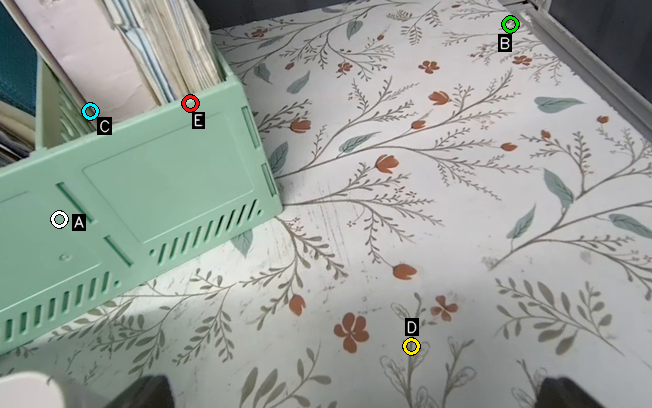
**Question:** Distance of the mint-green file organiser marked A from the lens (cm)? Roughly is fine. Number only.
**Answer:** 18

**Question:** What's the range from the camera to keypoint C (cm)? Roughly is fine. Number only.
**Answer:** 23

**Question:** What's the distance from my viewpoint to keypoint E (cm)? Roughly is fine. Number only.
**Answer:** 18

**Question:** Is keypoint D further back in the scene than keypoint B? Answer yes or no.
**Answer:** no

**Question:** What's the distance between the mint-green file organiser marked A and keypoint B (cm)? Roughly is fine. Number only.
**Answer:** 38

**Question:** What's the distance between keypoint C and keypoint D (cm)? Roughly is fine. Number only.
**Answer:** 21

